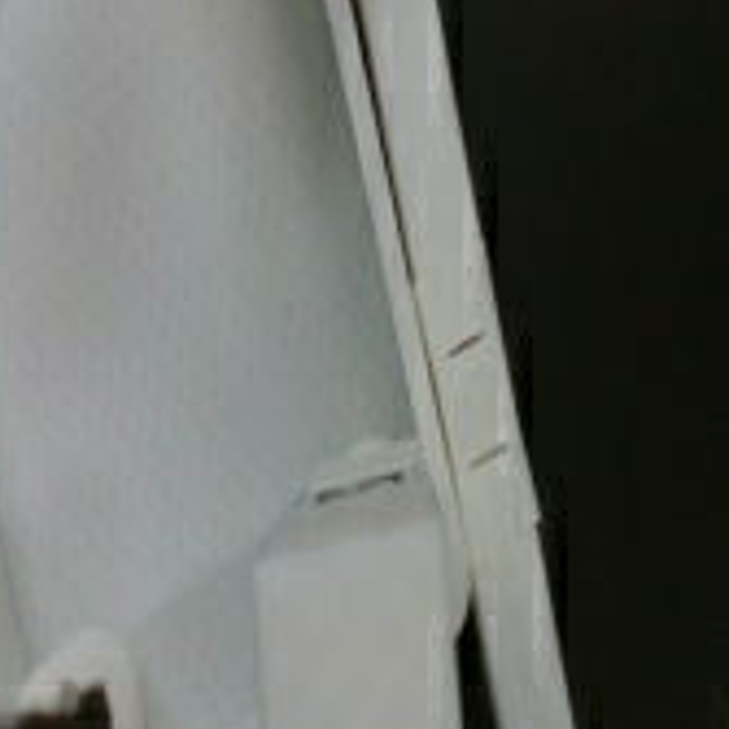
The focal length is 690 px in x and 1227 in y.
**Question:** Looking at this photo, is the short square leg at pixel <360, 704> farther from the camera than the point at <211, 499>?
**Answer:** No

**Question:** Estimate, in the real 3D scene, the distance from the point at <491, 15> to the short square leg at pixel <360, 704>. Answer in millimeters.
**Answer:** 164

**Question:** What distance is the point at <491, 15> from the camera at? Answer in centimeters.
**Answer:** 22.9

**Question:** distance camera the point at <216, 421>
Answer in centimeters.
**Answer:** 23.2

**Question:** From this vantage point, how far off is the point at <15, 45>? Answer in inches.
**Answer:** 9.1

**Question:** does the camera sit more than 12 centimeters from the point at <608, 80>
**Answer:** Yes

